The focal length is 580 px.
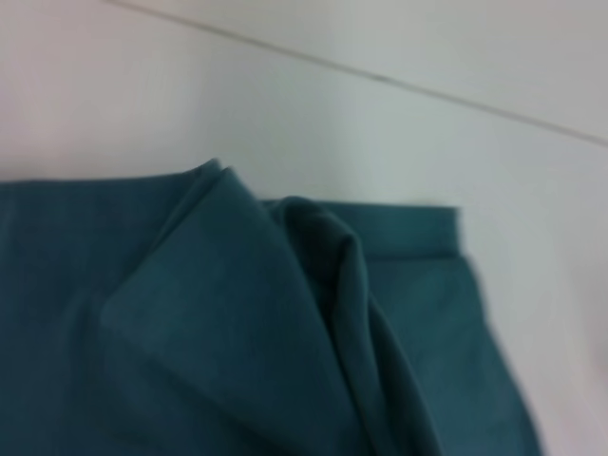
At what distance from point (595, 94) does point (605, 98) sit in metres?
0.026

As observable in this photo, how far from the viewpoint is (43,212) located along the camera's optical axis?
0.854 ft

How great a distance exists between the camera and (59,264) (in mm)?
259

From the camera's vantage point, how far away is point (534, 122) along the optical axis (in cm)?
56.1

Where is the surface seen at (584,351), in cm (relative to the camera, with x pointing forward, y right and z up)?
(49.6, 24.3, -10.1)

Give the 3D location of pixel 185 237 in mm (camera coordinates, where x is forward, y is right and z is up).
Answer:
(296, -57, -3)

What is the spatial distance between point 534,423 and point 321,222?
218 mm

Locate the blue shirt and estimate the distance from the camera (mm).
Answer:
(313, 276), 341 mm

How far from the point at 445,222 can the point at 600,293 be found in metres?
0.214

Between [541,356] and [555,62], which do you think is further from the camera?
[555,62]

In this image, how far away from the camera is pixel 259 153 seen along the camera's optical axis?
349 millimetres

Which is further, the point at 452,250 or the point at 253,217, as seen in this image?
the point at 452,250

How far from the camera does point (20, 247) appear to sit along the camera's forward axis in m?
0.252

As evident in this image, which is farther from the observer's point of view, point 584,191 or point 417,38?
point 584,191

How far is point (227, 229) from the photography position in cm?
31.0

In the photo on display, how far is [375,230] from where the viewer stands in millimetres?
383

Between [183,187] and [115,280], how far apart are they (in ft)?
0.205

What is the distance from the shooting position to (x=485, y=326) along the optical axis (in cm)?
41.9
